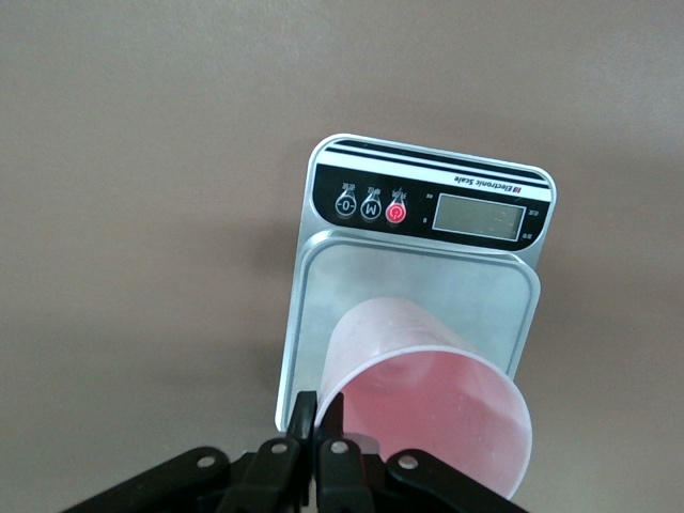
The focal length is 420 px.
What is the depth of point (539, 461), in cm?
33.1
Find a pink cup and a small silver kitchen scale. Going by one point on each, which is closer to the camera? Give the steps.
Pink cup: pixel (417, 387), depth ≈ 21.6 cm
Small silver kitchen scale: pixel (435, 229), depth ≈ 24.6 cm
Compare the depths: 21.6 < 24.6
Closer: pink cup
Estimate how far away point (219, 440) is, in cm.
29.8
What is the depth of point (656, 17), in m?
0.237
